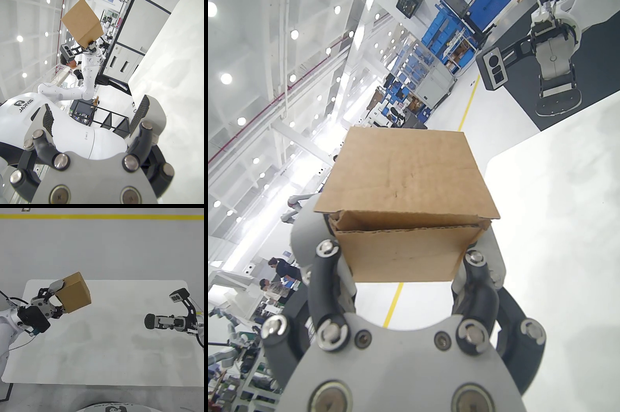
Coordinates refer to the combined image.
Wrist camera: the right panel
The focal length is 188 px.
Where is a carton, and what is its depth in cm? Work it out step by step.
Pixel: (403, 196)
Edges: (316, 204), (496, 208)
Size in the image = √((496 − 316)² + (208 − 204)²) = 180 px
Real size ≈ 8.0 cm
Distance = focal length × real size / size in the image = 188 × 8.0 / 180 = 8.4 cm
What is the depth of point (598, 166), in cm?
39.8
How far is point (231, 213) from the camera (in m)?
6.331
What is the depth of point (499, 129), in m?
2.221
